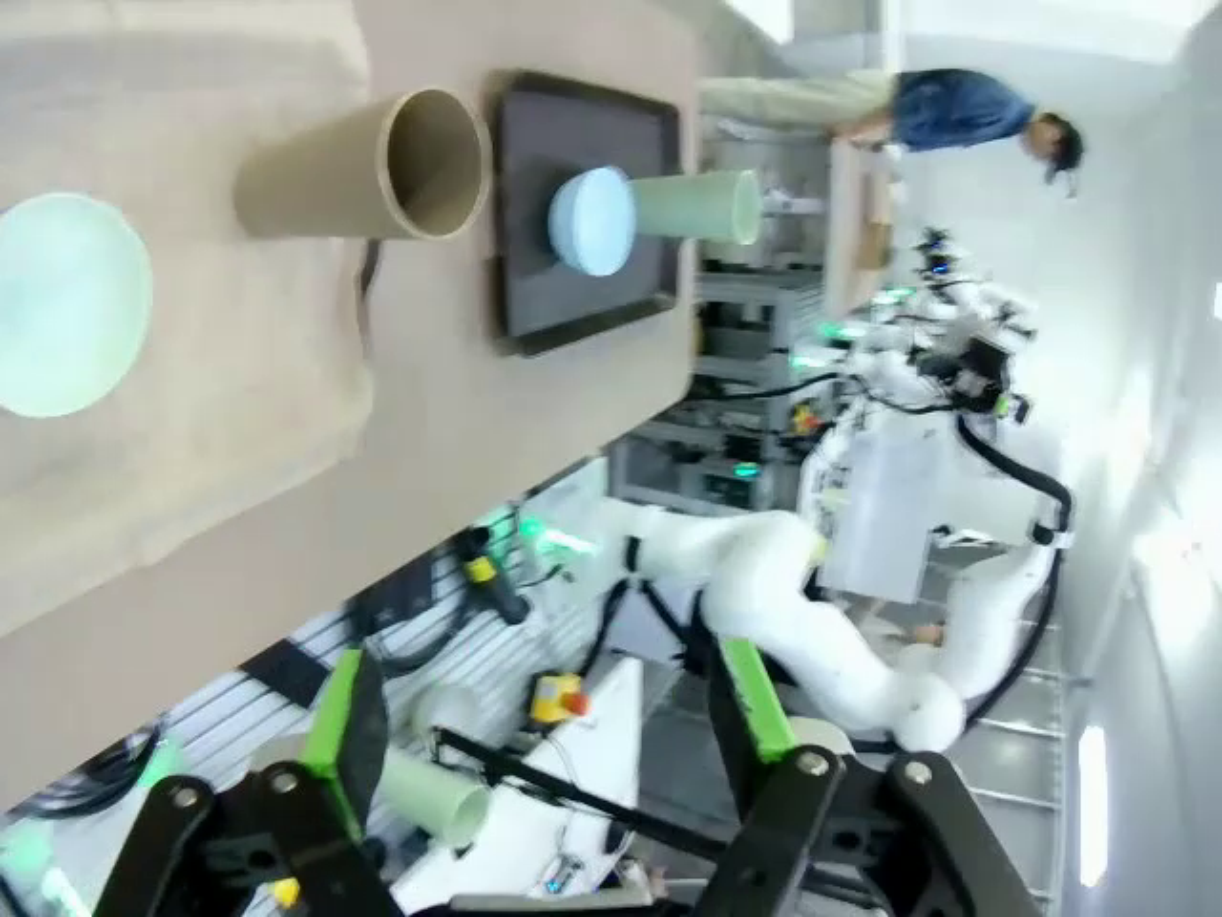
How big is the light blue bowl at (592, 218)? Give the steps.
Physical size ≈ 10.9 cm
Edge pixels: (591, 170), (591, 276)
Apparent size = 276 - 170 = 106 px
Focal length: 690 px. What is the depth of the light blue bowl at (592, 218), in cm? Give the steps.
Depth = focal length × physical size / apparent size = 690 × 10.9 / 106 = 71.0 cm
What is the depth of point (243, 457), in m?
0.438
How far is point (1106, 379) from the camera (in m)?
4.065
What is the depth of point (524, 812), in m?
1.082
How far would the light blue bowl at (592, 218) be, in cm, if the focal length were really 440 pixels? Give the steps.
Depth = focal length × physical size / apparent size = 440 × 10.9 / 106 = 45.2 cm
